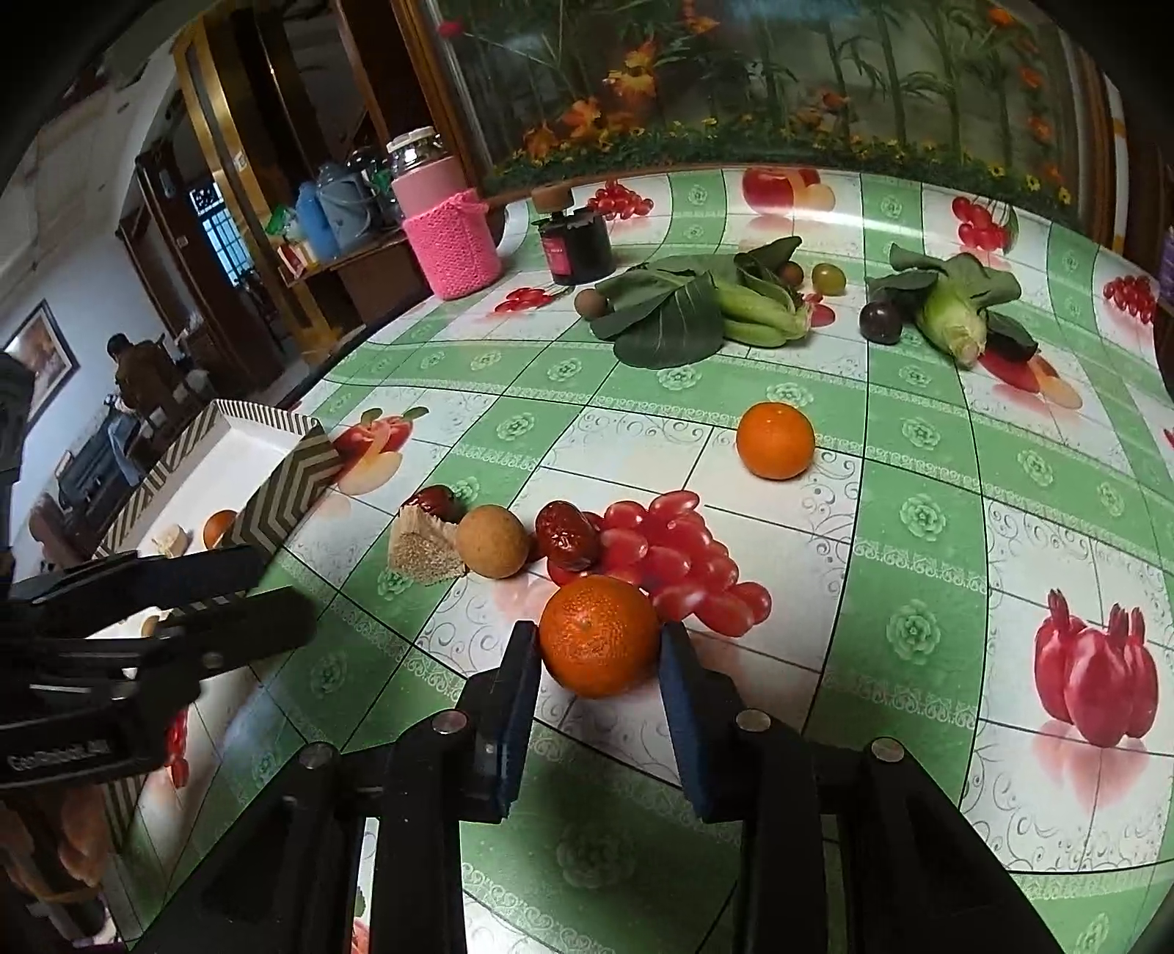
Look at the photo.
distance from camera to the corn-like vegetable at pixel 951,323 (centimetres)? About 17.5 centimetres from the camera.
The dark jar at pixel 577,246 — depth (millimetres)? Maybe 320 millimetres.
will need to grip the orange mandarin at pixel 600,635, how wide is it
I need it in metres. Probably around 0.031 metres.
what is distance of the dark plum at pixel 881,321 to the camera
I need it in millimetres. 203 millimetres or so.
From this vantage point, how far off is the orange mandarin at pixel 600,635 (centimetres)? The camera is 10.6 centimetres from the orange mandarin at pixel 600,635.
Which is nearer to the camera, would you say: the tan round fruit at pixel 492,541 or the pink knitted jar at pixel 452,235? the tan round fruit
